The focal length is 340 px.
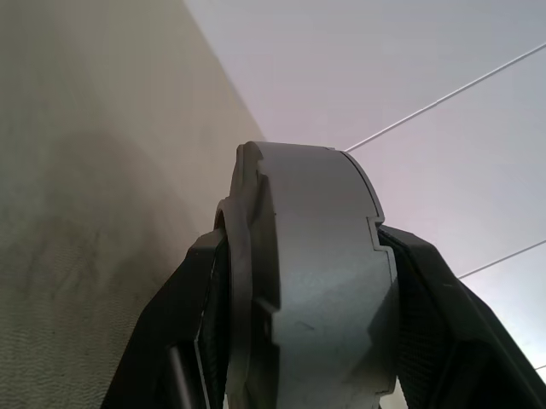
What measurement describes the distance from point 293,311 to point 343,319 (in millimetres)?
11

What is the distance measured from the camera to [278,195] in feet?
0.26

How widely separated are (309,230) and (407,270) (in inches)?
0.91

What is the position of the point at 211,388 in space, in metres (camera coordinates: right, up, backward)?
(-0.012, -0.036, -0.064)

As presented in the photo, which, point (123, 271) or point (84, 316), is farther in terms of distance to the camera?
point (123, 271)

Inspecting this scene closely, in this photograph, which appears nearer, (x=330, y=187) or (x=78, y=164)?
(x=330, y=187)

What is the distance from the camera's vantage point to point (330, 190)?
3.31 inches

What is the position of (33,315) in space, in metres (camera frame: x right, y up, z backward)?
(-0.063, -0.029, -0.087)

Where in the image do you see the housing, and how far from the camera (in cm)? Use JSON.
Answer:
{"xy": [316, 282], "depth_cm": 6.9}

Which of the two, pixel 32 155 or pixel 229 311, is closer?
pixel 229 311

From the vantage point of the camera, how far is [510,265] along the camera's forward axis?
0.76 m

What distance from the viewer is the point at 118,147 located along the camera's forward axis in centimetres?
16.1

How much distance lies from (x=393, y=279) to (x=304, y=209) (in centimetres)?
2.5

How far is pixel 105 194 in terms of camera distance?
13.5 cm

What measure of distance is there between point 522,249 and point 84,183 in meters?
0.89

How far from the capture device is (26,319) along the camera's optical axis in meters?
0.09

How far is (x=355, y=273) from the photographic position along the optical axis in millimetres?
72

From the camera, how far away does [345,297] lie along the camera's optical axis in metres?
0.07
